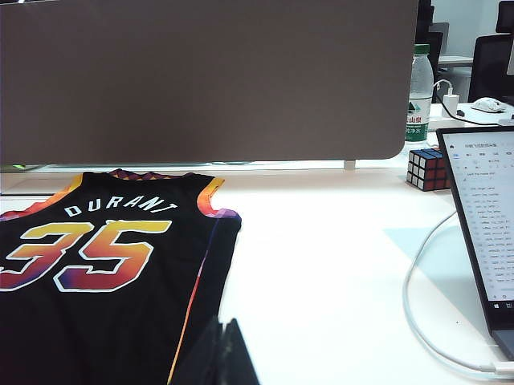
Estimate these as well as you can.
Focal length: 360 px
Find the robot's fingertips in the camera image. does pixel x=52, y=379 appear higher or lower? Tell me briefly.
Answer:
In the camera image, pixel x=52, y=379 appears lower than the robot's fingertips.
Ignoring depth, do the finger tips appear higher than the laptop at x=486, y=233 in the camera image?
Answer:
No.
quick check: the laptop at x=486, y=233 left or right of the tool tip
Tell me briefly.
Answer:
With respect to the fingers, the laptop at x=486, y=233 is located on the right.
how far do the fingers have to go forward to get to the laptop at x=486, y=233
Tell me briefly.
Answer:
Looking down the gripper's axis, the fingertips are behind the laptop at x=486, y=233 by 21.9 cm.
